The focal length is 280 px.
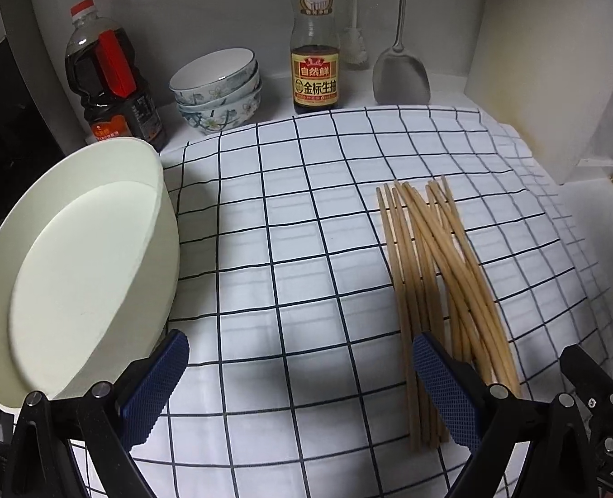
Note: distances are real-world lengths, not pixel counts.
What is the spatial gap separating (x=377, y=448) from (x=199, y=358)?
0.143 meters

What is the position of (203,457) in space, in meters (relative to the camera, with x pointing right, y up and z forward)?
(-0.070, -0.144, 0.142)

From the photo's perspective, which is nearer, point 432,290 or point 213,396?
point 213,396

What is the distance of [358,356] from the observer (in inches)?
7.31

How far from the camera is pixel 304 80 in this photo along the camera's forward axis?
310 millimetres

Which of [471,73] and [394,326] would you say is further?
[471,73]

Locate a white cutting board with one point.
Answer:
(546, 69)

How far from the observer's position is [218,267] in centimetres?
22.9

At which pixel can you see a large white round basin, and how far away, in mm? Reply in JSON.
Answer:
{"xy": [71, 268], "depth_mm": 208}

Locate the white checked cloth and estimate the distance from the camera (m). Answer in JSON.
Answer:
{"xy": [292, 232], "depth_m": 0.249}

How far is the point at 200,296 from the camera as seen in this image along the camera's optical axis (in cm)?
21.5

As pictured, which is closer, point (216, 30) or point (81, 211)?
point (81, 211)

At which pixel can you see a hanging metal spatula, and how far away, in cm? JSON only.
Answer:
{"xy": [401, 65], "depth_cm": 31.2}

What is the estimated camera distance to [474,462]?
39 mm

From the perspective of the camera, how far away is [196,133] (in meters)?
0.358

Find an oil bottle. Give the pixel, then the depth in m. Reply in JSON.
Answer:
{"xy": [109, 87], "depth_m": 0.242}

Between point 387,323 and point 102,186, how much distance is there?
13.68 inches

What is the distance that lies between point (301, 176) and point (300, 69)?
0.150m

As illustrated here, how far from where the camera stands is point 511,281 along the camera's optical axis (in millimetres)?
211

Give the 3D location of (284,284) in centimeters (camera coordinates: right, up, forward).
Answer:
(-1.8, -2.8, 22.1)

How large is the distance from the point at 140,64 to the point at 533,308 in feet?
1.903

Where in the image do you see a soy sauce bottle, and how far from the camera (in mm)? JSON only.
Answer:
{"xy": [315, 47], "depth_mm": 277}

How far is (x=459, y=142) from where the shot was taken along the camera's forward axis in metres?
0.318
